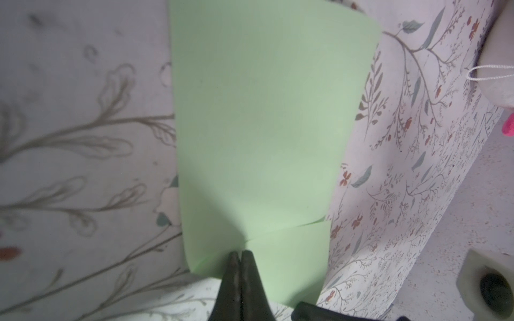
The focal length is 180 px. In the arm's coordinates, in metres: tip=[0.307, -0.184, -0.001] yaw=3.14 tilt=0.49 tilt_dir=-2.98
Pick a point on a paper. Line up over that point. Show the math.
Paper: at (258, 125)
Going straight down, the gripper lands at: (237, 256)
Offset right in the picture ≈ 0.010 m
Offset up in the picture ≈ 0.066 m
Picture right, in the arm's axes = (cos(yaw), sin(yaw)) = (cos(3.14), sin(3.14)) = (-1.000, 0.002)
Picture up, in the arm's axes = (-sin(yaw), cos(yaw)) = (-0.002, -1.000)
Move = offset right × picture right + offset up × picture up = 0.010 × (-1.000, 0.002) + 0.066 × (-0.002, -1.000) = (-0.010, -0.066) m
Target = tip + move = (0.307, -0.184) + (-0.010, -0.066) = (0.297, -0.250) m
Length of the move = √((-0.010)² + (-0.066)²) = 0.067 m
Lined up before the move (within 0.02 m)? 0.067 ≥ 0.02, so no
